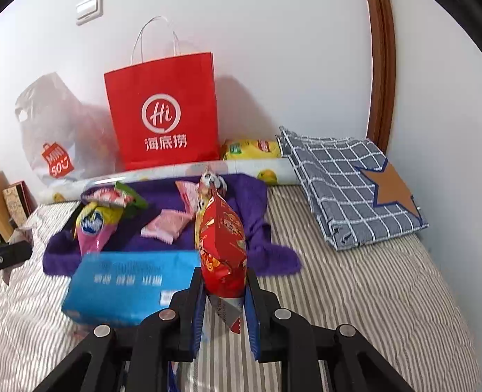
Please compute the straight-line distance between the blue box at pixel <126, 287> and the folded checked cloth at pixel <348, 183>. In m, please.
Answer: 0.41
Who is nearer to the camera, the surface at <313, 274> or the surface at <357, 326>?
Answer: surface at <357, 326>
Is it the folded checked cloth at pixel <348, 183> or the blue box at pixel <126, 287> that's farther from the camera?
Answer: folded checked cloth
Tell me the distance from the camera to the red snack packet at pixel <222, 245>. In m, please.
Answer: 0.09
